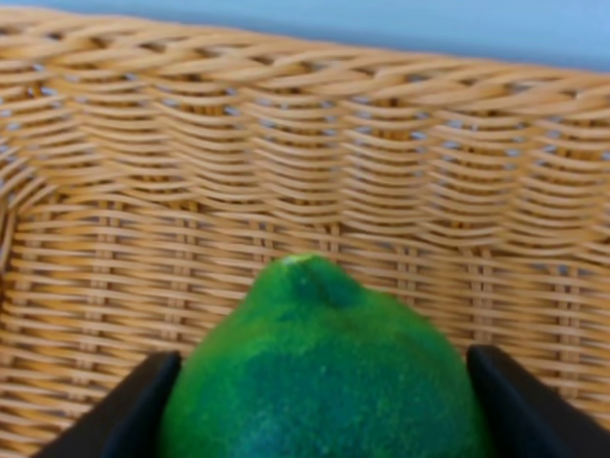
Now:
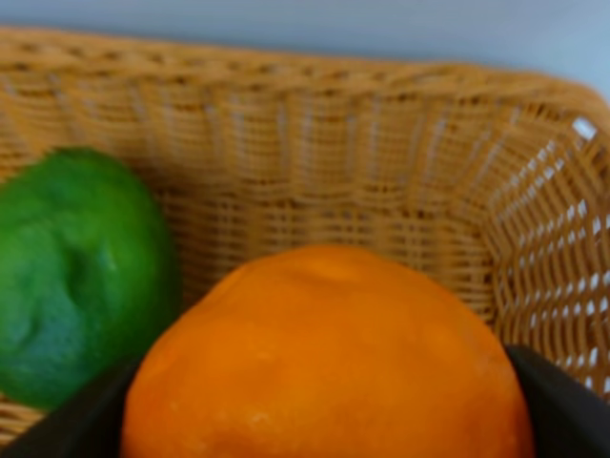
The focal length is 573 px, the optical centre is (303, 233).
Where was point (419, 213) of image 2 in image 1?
out of view
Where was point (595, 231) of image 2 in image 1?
out of view
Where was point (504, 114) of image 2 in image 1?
out of view
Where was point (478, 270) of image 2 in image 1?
out of view
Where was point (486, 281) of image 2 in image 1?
out of view
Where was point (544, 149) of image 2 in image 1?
out of view
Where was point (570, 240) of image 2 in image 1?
out of view
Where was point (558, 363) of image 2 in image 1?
on the gripper
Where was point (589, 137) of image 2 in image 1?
out of view
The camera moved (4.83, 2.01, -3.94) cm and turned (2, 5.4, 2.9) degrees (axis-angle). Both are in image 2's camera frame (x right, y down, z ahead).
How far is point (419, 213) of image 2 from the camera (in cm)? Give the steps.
In image 1: out of view, so can't triangulate
Depth ~ 24.7 cm
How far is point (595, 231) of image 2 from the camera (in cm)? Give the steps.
In image 1: out of view, so can't triangulate
Depth ~ 20.0 cm
